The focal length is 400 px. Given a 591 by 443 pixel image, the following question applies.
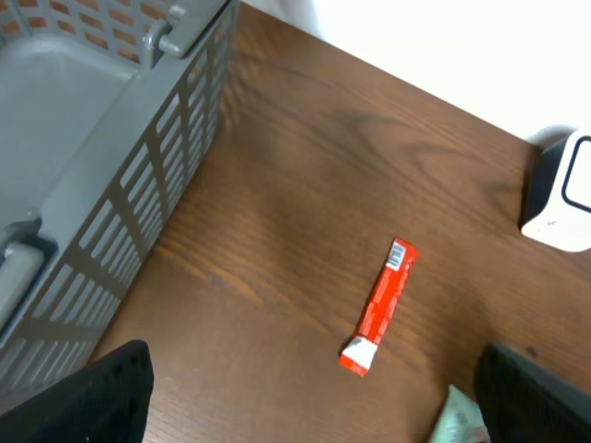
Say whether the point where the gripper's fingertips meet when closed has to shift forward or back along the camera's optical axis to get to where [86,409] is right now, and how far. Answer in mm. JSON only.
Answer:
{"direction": "back", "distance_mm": 21}

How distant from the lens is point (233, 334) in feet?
1.309

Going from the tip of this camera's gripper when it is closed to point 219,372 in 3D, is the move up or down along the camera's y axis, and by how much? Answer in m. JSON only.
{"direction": "down", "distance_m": 0.111}

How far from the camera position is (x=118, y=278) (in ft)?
0.975

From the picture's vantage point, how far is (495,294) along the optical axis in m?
0.459

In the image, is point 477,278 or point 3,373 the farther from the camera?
point 477,278

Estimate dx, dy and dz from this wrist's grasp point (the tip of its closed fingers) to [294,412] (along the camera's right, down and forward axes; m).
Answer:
(-0.003, 0.151, 0.289)

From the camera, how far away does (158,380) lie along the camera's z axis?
37.5cm

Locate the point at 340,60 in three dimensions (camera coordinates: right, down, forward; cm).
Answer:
(6.1, -21.6, 53.5)

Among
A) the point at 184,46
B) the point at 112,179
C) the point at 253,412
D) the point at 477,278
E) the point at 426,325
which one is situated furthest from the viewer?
the point at 477,278

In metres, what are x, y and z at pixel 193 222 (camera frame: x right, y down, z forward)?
(-0.107, 0.001, 0.429)

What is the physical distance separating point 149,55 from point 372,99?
40.3 centimetres

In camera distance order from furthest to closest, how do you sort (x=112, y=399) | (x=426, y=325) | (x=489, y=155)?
(x=489, y=155), (x=426, y=325), (x=112, y=399)

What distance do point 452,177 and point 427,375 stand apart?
9.59 inches

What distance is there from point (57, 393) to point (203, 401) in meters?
0.338

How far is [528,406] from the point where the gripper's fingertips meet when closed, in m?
0.047

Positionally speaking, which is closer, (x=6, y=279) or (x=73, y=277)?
(x=6, y=279)

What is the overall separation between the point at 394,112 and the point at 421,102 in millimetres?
46

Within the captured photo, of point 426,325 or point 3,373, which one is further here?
point 426,325

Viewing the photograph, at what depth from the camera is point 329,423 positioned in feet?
1.265

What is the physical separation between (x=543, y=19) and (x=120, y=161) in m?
0.449

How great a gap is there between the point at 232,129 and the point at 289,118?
72 millimetres

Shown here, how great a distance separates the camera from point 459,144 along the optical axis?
1.713 ft

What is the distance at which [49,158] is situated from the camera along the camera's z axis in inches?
15.95

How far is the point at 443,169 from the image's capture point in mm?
505

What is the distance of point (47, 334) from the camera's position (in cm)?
20.6

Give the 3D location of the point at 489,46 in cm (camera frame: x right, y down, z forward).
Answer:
(22.4, -20.3, 45.0)
